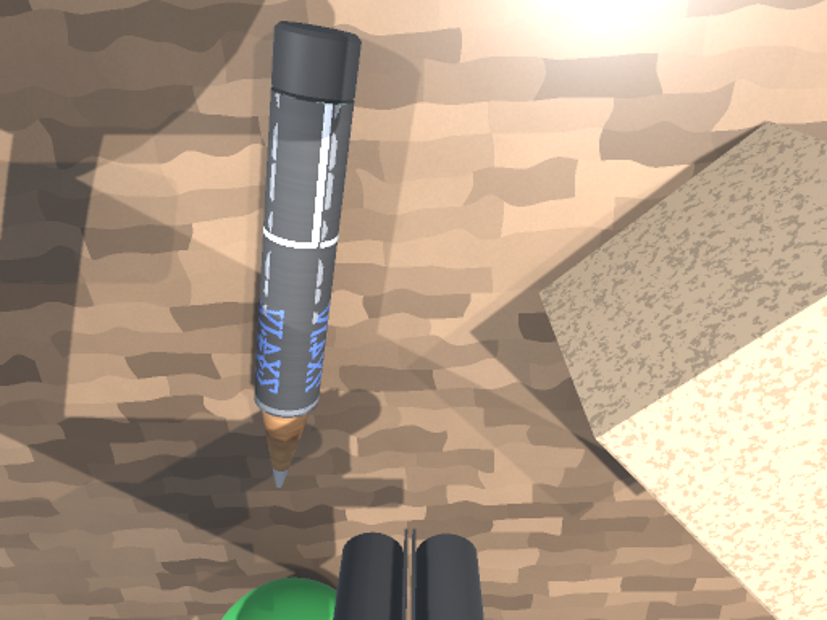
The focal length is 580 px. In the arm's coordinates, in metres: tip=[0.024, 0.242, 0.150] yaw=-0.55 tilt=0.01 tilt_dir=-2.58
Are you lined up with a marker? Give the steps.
Marker: pixel (301, 223)
Going straight down, the gripper lands at: (414, 360)
Gap right in the picture ≈ -0.027 m
Gap up in the picture ≈ 0.049 m
Picture right, in the arm's axes = (cos(yaw), sin(yaw)) = (cos(-0.55), sin(-0.55)) = (0.853, -0.523)
Picture up, in the arm's axes = (-sin(yaw), cos(yaw)) = (0.523, 0.853)
Move = gap right × picture right + gap up × picture up = -0.027 × (0.853, -0.523) + 0.049 × (0.523, 0.853) = (0.003, 0.056) m
Goal = tip + move = (0.024, 0.242) + (0.003, 0.056) = (0.027, 0.298) m
Distance to move = √(0.003² + 0.056²) = 0.056 m
Lined up (within 0.02 m)? 0.056 ≥ 0.02, so no
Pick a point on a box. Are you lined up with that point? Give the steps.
Box: pixel (719, 360)
Going straight down, the gripper lands at: (414, 360)
Gap right in the picture ≈ 0.053 m
Gap up in the picture ≈ 0.041 m
Picture right, in the arm's axes = (cos(yaw), sin(yaw)) = (cos(-0.55), sin(-0.55)) = (0.853, -0.523)
Picture up, in the arm's axes = (-sin(yaw), cos(yaw)) = (0.523, 0.853)
Move = gap right × picture right + gap up × picture up = 0.053 × (0.853, -0.523) + 0.041 × (0.523, 0.853) = (0.067, 0.007) m
Goal = tip + move = (0.024, 0.242) + (0.067, 0.007) = (0.091, 0.249) m
Distance to move = √(0.067² + 0.007²) = 0.067 m
Lined up (within 0.02 m)? 0.067 ≥ 0.02, so no
